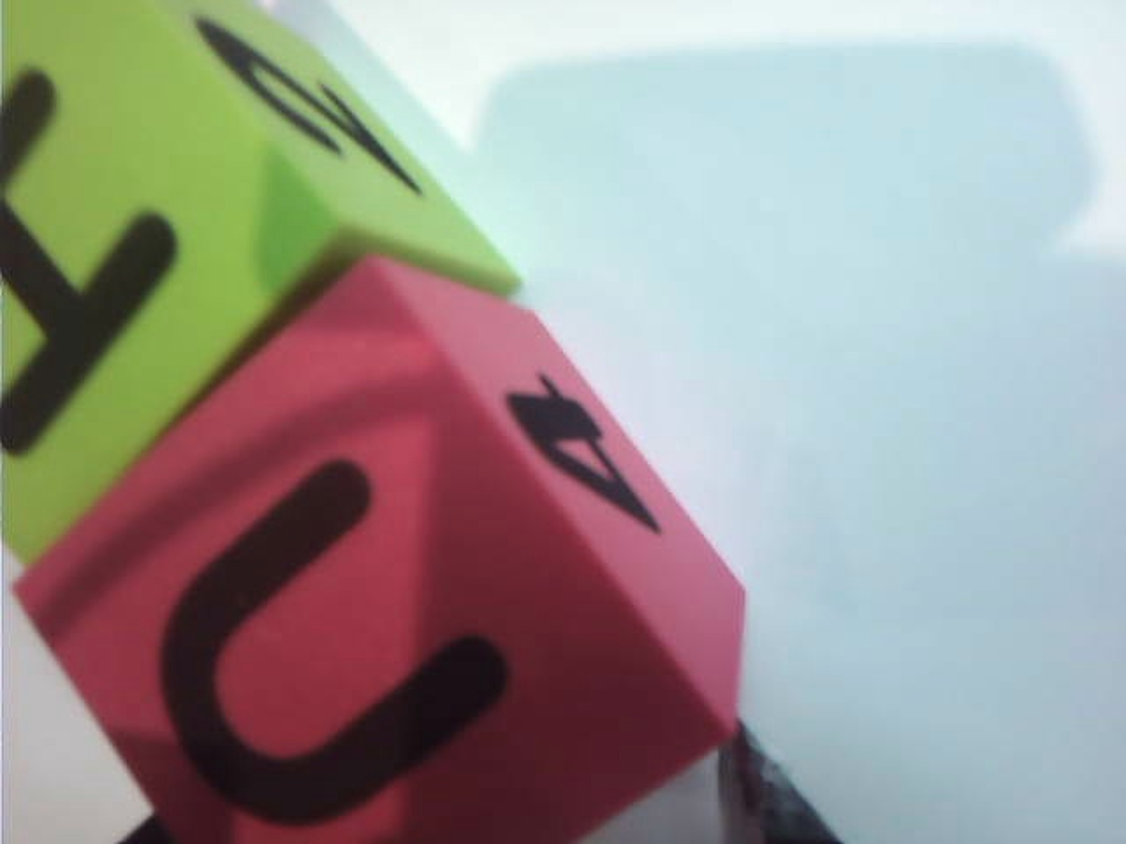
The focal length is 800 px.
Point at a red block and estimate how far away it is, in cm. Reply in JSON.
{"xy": [396, 598], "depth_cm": 7.0}
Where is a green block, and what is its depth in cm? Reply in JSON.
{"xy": [197, 174], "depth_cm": 7.3}
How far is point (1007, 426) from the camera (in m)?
0.101
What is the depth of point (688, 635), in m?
0.074
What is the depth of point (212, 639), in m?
0.073
